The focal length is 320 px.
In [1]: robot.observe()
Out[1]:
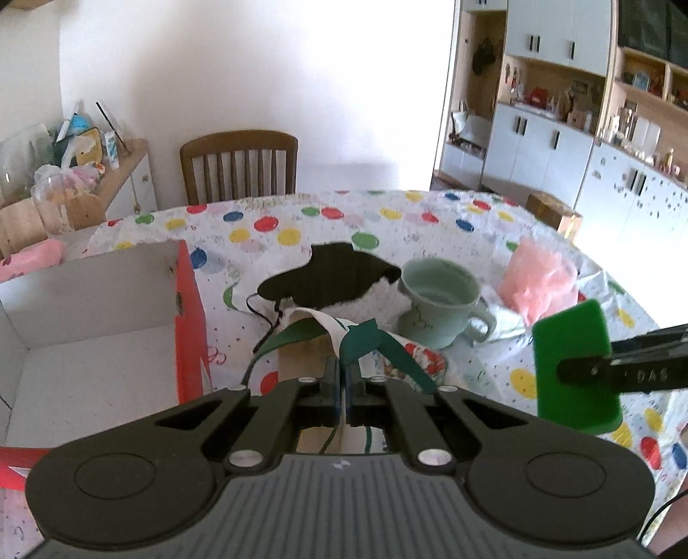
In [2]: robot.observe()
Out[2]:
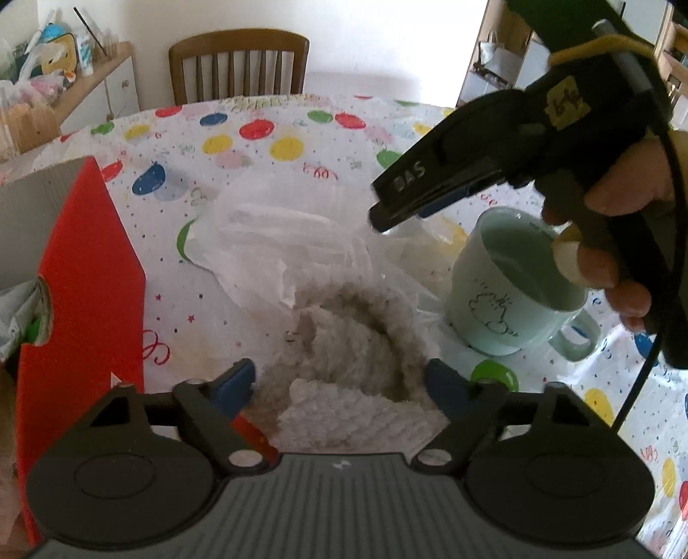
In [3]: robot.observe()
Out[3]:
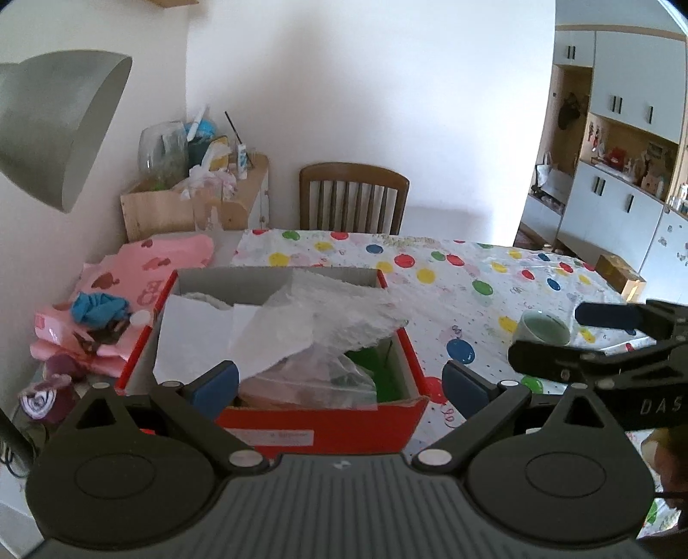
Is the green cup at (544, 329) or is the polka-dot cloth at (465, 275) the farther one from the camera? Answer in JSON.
{"result": "polka-dot cloth"}

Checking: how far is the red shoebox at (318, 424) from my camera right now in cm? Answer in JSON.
{"result_cm": 25.5}

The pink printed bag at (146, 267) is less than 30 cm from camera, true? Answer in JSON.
{"result": false}

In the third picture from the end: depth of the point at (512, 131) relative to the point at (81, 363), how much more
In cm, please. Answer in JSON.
{"result_cm": 181.8}

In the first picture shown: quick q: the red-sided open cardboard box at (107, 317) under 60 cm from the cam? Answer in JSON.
{"result": true}

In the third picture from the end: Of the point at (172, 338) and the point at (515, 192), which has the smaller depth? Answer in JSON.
{"result": "point at (172, 338)"}

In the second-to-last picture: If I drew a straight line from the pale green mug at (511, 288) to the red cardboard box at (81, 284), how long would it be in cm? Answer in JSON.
{"result_cm": 20.8}

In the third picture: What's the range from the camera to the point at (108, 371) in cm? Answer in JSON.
{"result_cm": 33.6}

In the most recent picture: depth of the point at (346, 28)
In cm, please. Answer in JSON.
{"result_cm": 95.1}

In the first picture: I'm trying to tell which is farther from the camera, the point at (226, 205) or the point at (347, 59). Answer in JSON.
{"result": "point at (347, 59)"}

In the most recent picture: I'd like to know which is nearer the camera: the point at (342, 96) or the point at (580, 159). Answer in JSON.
{"result": "point at (342, 96)"}

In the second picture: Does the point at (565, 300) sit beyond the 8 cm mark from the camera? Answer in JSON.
{"result": true}

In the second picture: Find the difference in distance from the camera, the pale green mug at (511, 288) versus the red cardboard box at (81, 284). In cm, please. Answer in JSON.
{"result_cm": 4.4}

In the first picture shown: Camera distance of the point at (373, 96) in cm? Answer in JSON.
{"result_cm": 116.7}

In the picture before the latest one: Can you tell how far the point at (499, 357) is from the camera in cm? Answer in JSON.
{"result_cm": 20.4}

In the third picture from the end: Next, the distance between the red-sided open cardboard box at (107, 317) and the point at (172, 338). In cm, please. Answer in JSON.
{"result_cm": 8.7}

